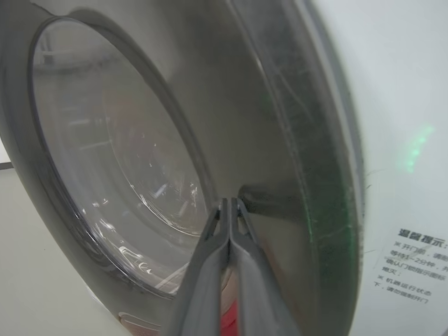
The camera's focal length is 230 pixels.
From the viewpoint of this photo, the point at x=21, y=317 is 55.8cm away.
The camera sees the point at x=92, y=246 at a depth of 32.2cm.
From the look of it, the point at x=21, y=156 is 27.8cm from the camera.
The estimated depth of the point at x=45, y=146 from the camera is 27.5cm.
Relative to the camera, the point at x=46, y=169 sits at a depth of 29.1cm.
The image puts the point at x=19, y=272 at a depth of 68.7cm.
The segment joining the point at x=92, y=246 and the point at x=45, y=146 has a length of 15.0cm.
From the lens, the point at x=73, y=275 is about 67.3cm away.
